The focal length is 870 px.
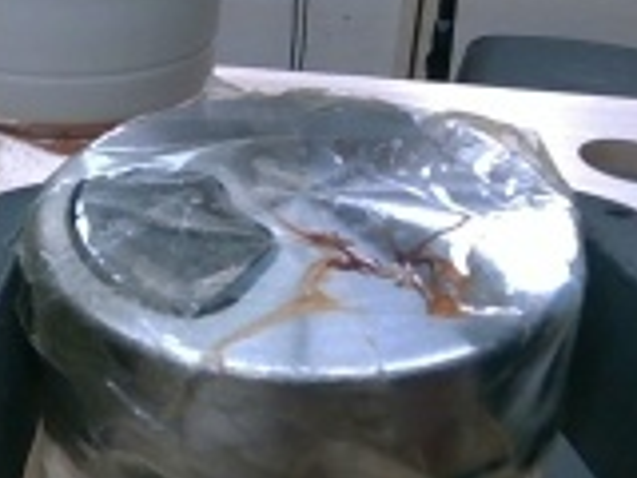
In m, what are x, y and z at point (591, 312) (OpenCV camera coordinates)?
(0.027, 0.007, 0.092)

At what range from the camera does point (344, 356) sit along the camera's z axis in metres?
0.069

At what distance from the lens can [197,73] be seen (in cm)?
16.2

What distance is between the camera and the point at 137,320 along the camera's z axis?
0.072 meters

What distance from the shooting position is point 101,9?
5.78 inches

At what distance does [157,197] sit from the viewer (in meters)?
0.087

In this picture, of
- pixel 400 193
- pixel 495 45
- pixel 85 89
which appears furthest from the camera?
pixel 495 45

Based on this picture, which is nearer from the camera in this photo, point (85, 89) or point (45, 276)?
point (45, 276)

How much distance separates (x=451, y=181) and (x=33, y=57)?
0.296 ft

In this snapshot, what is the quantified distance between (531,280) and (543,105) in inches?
20.15

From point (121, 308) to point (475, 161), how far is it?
0.042m

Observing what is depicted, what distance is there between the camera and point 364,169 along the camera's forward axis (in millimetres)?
92

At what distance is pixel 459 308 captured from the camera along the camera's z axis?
75mm

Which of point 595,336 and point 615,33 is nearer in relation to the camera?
point 595,336

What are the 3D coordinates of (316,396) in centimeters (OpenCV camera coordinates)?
(0.0, 1.2, 6.8)

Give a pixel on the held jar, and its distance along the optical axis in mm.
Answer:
(296, 376), 67 mm

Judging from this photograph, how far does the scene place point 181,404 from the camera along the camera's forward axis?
6.9 cm
